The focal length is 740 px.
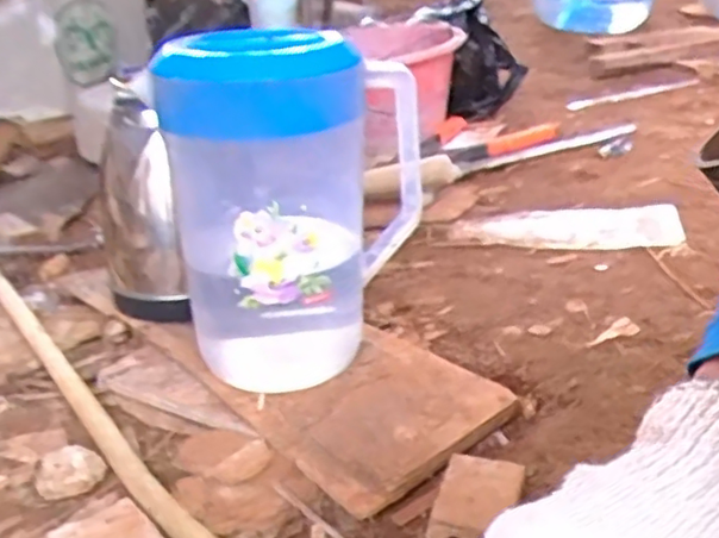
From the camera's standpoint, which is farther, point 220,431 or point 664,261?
point 664,261

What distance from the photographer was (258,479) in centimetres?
52.4

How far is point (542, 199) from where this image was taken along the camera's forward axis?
88.4cm

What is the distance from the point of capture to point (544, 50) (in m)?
1.471

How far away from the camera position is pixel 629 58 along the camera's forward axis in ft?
4.202

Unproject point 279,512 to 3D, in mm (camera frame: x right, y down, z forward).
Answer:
(-53, 161, 489)

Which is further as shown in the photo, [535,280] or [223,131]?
[535,280]

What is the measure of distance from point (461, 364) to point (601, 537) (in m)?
0.385

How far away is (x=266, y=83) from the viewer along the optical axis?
0.480 metres

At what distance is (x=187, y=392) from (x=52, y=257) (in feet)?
1.407

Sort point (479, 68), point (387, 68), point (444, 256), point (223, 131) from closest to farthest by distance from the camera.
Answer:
point (223, 131) → point (387, 68) → point (444, 256) → point (479, 68)

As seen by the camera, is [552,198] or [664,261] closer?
[664,261]

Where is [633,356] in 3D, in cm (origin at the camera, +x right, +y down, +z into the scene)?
(22.7, 7.2, 61.3)

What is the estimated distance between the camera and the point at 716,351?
303 mm

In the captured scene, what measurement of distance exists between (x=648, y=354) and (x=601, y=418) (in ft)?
0.311

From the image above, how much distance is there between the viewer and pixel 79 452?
0.542 metres

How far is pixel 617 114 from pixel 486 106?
0.658 ft

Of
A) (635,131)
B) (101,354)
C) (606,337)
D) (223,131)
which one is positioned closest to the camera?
(223,131)

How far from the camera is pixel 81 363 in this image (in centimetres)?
70.0

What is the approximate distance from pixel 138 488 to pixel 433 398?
22.7 cm

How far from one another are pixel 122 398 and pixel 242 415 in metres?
0.120

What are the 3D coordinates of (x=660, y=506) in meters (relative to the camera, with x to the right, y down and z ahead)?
(0.102, 0.080, 0.251)

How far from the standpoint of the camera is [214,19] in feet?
5.065
